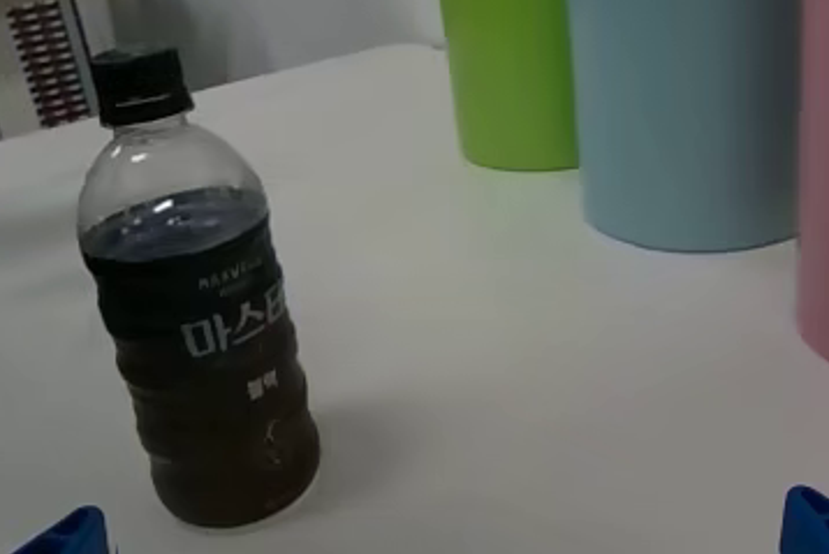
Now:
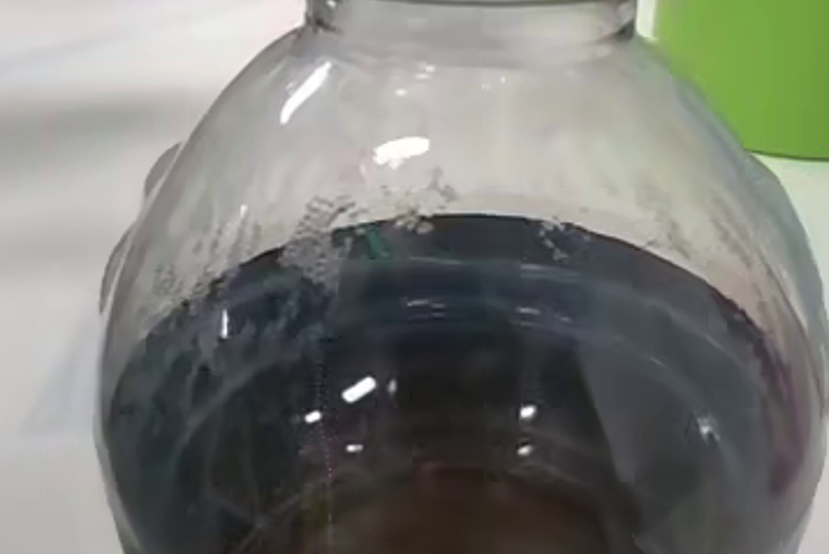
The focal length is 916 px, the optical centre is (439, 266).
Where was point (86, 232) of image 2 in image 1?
hidden
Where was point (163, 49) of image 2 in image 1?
hidden
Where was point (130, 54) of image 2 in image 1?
hidden
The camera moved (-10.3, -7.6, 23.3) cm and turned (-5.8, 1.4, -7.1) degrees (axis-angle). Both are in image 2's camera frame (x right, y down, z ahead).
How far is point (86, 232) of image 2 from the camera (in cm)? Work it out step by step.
In image 1: hidden, so can't triangulate
Depth ≈ 36.0 cm
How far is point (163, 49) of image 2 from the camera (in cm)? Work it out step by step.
In image 1: hidden, so can't triangulate
Depth ≈ 56.3 cm
